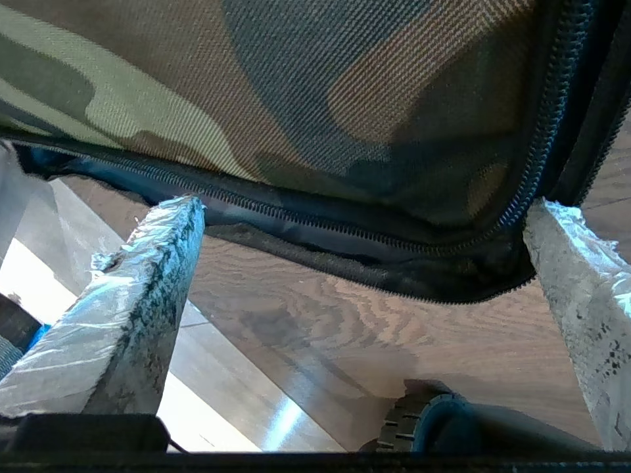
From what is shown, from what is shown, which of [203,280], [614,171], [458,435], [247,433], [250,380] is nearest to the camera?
[614,171]

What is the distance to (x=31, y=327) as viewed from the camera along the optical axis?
1766mm

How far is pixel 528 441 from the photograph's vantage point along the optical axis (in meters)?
0.490

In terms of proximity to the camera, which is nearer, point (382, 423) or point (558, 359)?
point (558, 359)

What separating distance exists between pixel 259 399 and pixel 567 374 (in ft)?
2.259

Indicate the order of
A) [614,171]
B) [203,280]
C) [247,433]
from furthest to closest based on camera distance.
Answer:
[247,433] > [203,280] > [614,171]

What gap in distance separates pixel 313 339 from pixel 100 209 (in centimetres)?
38.2

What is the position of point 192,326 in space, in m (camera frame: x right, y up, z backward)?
(-0.234, -0.172, -0.812)

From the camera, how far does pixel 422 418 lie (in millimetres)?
470

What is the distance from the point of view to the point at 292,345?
0.655 meters

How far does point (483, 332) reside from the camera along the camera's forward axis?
1.345 ft

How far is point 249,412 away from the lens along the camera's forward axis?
1.053m

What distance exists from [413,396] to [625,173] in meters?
0.376

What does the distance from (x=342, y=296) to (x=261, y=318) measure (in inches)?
7.75

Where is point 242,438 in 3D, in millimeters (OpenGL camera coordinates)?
(-218, -610, -1278)

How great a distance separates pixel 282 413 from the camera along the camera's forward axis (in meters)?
0.921

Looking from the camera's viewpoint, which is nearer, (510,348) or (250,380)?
(510,348)

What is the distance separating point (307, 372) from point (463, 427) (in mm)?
279

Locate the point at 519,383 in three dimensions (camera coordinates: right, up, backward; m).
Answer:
(0.215, -0.155, -0.437)

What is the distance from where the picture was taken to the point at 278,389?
82.7 centimetres

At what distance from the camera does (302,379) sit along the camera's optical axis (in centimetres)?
72.5

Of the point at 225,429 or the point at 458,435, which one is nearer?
the point at 458,435

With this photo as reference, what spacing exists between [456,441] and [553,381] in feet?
0.451
